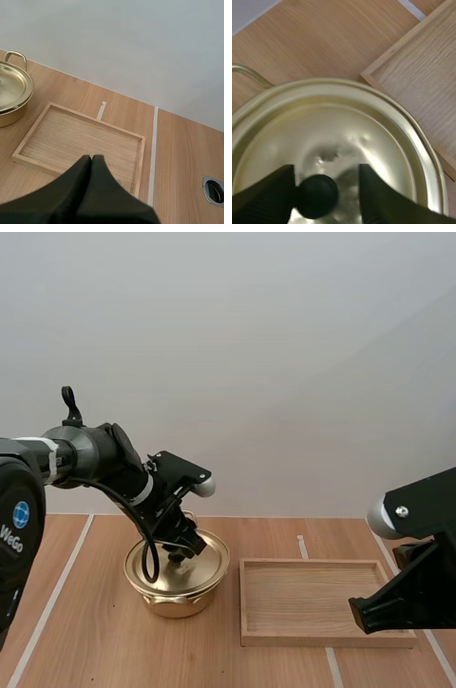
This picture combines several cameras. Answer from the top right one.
A grasp on the knob located at column 317, row 195 requires a jaw opening of about 0.025 m.
The tray located at column 448, row 72 sits 0.242 m from the camera.
Along the camera's viewing axis, the lid located at column 334, row 123 is 0.157 m out.
The depth of the knob located at column 317, row 195 is 0.119 m.
